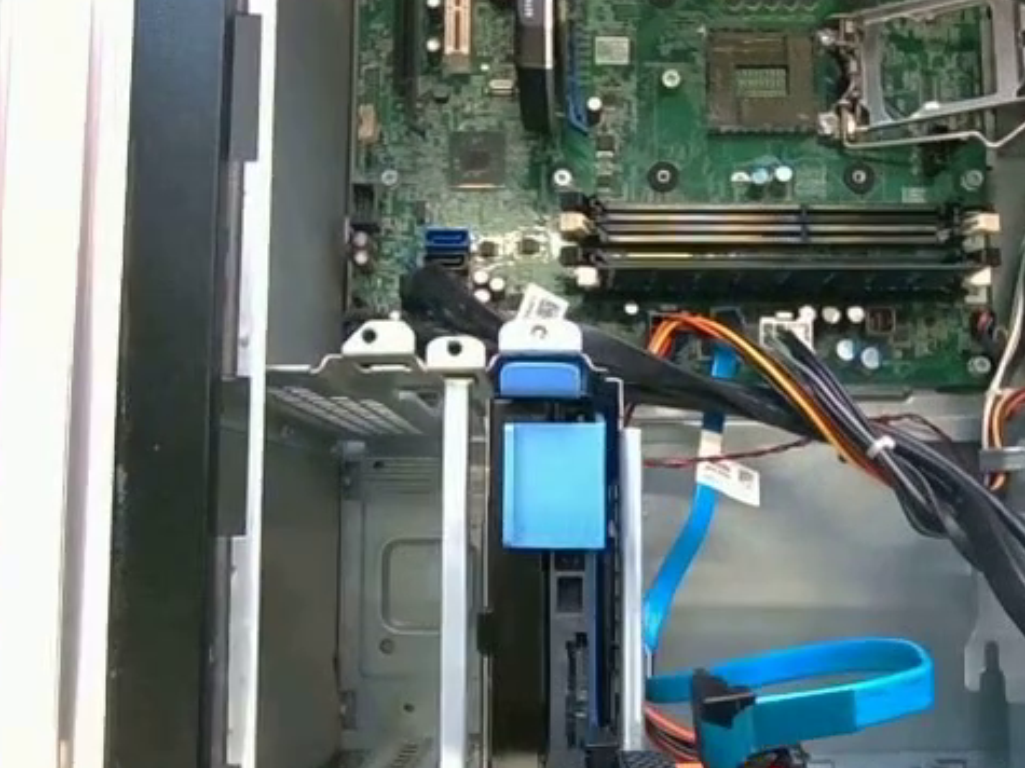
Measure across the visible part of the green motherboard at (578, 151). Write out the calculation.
Real size ≈ 24.2 cm
Edges: (355, 146), (987, 162)
Size in the image = sqrt((987 - 355)^2 + (162 - 146)^2) = 632 px
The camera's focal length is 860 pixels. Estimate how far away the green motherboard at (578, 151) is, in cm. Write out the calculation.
Depth = focal length * real size / size in the image = 860 * 24.2 / 632 = 32.9 cm
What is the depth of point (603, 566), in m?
0.184
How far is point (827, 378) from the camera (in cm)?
27.1
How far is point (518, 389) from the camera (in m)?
0.177
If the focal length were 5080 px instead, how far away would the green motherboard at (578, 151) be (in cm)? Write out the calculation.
Depth = focal length * real size / size in the image = 5080 * 24.2 / 632 = 194.5 cm
